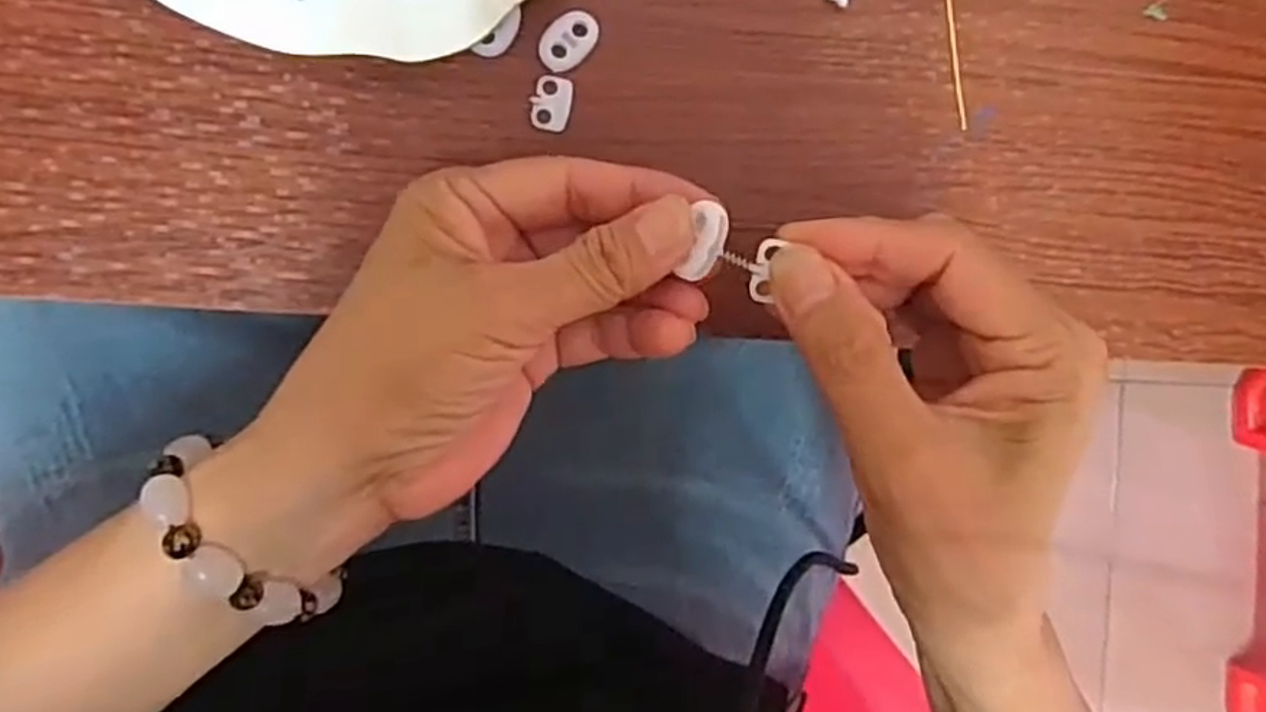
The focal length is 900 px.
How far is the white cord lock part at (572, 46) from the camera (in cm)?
30.9
